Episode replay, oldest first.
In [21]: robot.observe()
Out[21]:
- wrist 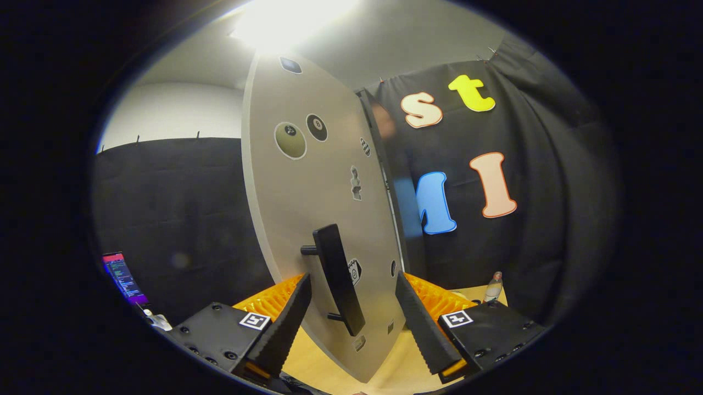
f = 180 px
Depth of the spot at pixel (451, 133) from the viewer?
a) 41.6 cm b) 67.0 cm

b)

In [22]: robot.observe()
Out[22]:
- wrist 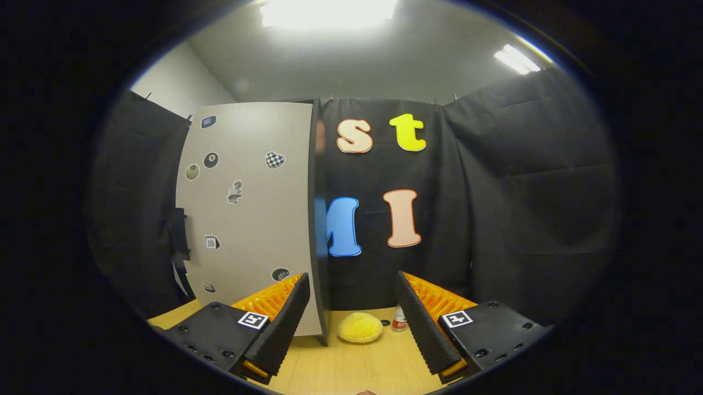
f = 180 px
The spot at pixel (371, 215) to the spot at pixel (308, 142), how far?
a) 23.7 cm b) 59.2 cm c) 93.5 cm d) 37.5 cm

b)

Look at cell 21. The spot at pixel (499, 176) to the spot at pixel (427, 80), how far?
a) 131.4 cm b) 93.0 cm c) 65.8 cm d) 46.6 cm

c)

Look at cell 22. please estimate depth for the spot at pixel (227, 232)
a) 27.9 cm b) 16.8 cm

a)

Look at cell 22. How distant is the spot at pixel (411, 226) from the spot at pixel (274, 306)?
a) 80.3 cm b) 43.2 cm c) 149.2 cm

a)

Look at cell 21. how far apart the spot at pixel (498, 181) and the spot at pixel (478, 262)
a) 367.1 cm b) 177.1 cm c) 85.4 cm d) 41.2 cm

d)

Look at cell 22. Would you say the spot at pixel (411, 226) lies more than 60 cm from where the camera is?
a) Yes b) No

a)

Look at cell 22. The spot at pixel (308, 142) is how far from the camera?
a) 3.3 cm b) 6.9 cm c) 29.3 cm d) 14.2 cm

c)

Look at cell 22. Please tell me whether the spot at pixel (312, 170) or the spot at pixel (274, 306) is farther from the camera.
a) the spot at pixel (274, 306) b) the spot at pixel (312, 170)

b)

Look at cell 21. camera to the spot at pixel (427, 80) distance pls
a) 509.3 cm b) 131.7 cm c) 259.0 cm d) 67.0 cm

d)

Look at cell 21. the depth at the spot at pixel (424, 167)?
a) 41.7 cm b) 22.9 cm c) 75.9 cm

c)

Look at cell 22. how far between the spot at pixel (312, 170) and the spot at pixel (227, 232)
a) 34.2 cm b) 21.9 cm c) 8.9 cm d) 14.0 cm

b)

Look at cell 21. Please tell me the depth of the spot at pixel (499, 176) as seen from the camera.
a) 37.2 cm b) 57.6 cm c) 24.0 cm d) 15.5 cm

b)

